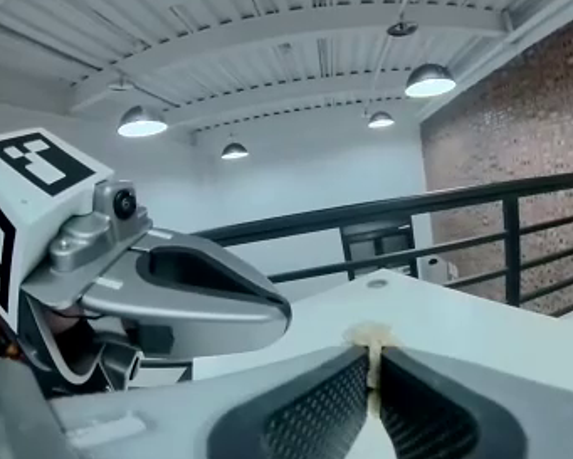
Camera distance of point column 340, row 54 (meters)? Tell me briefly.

Somewhere near 3.29 metres.

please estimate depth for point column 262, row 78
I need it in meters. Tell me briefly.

Depth: 4.01 metres.

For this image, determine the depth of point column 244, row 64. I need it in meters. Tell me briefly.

Its depth is about 3.50 metres.

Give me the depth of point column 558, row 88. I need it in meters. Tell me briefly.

1.32 metres or so.

